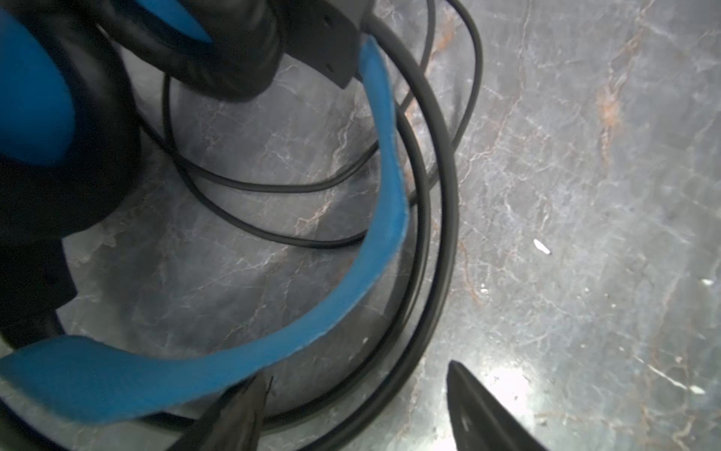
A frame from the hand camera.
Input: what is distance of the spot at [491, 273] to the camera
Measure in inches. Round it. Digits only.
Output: 5
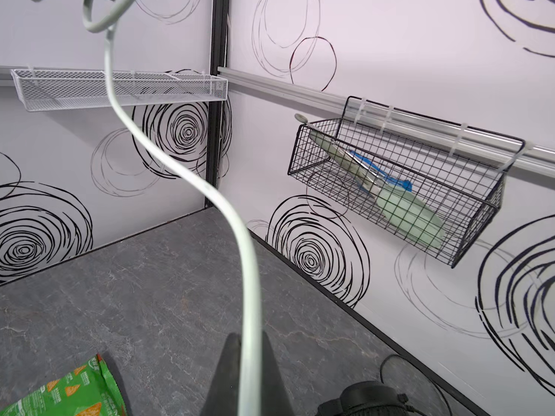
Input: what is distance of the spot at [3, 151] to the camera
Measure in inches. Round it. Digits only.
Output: 17
